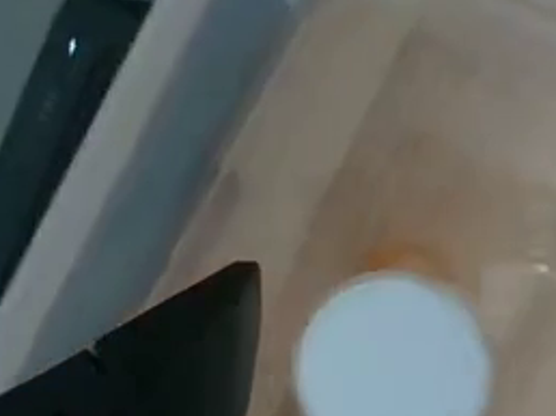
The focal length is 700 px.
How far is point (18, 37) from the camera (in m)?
0.225
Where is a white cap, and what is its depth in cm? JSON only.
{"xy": [393, 361], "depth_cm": 15.1}
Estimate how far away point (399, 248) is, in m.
0.223
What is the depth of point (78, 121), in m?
0.225
